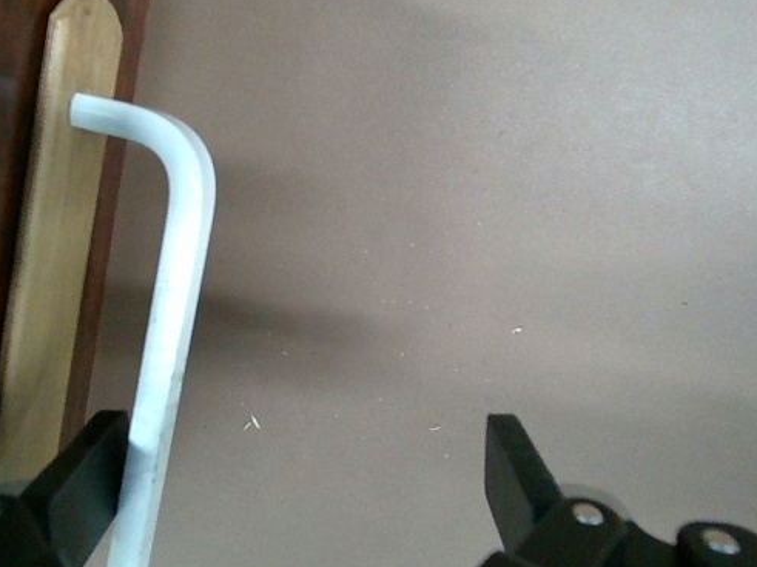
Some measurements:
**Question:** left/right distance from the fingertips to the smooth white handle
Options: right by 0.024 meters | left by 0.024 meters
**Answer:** left by 0.024 meters

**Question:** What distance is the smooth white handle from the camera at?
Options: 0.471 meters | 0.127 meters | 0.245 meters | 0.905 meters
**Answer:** 0.127 meters

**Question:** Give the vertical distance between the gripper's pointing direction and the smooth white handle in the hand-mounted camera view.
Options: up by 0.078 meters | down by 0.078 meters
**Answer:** up by 0.078 meters

